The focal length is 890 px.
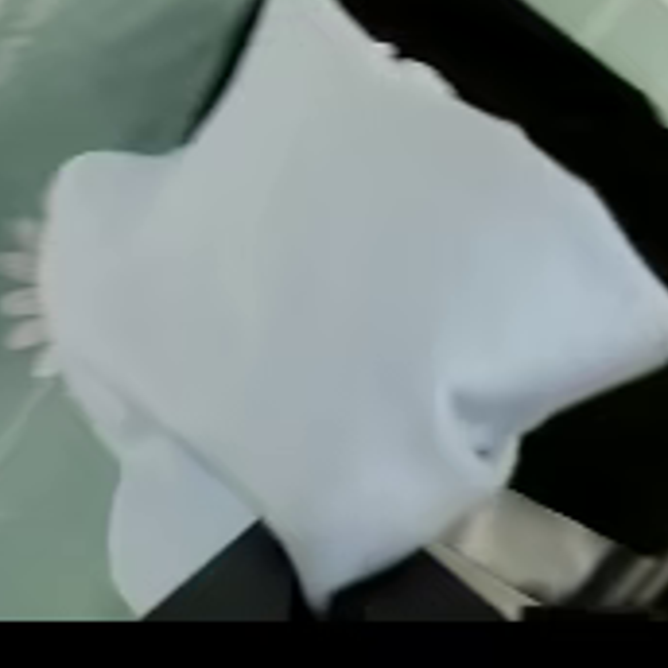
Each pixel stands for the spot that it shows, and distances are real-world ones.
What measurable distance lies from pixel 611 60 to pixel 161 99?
23.2 cm

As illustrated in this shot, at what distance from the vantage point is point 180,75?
467 mm

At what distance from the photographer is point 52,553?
499mm

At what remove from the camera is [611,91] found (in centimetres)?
43.0

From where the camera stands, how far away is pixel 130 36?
464 mm

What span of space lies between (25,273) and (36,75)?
0.345 feet

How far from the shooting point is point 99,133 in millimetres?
471

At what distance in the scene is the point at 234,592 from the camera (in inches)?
5.51

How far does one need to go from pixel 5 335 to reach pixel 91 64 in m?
0.15

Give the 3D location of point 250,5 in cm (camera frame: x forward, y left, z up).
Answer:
(46.2, 4.3, 17.0)

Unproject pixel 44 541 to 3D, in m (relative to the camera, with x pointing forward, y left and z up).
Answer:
(0.498, 0.163, -0.118)

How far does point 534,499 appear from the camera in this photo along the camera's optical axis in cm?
44.2

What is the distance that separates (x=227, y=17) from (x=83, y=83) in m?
0.08

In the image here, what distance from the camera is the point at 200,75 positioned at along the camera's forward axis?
467 millimetres

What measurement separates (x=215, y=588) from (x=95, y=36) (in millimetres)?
393

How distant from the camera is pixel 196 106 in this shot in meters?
0.47

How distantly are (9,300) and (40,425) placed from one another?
7.1cm

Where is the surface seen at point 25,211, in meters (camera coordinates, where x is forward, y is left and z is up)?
(0.477, 0.167, 0.066)
